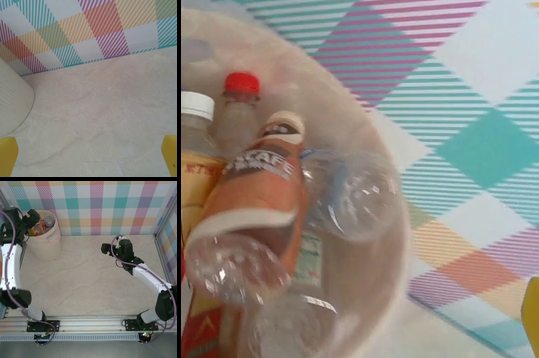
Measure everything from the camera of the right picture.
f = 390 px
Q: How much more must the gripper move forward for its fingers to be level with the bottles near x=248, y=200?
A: Roughly 0.103 metres ahead of the tips.
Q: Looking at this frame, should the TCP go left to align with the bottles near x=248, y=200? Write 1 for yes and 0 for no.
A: 1
